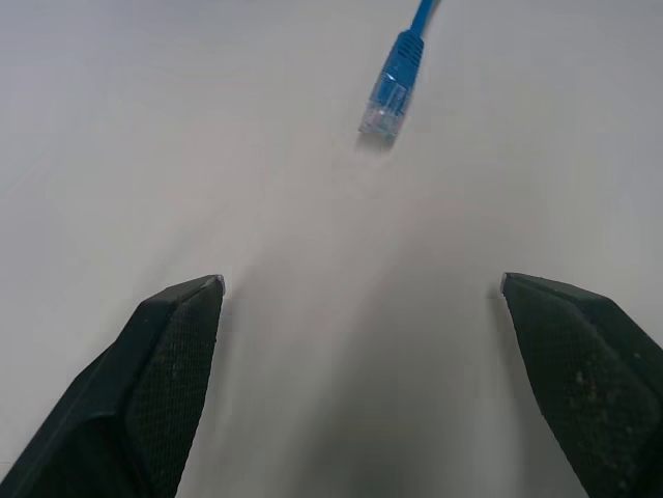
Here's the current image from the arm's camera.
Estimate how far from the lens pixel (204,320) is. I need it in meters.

0.088 meters

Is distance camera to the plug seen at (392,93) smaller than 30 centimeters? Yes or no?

yes

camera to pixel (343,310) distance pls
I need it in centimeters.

11.7 centimeters

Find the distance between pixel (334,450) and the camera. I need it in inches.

4.0 inches

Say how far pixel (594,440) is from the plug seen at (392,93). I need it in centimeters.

10.8 centimeters

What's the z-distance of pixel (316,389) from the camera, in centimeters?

10.9 centimeters

